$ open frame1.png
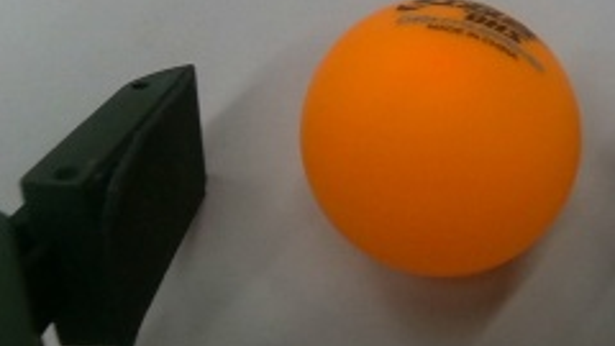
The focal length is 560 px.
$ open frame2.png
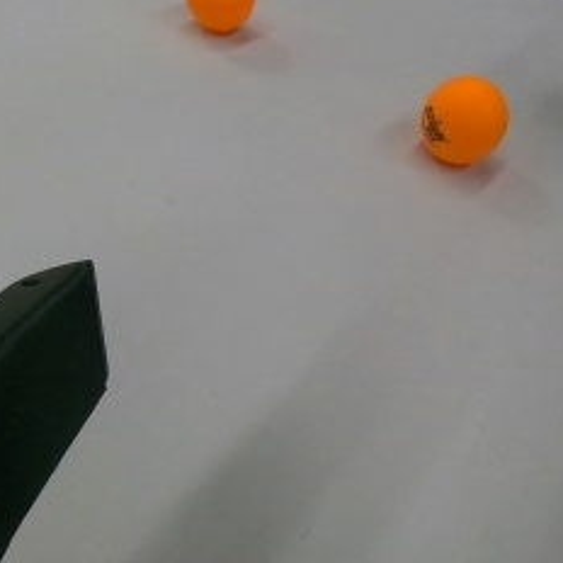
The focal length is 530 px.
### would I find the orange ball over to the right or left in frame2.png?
right

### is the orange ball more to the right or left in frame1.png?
right

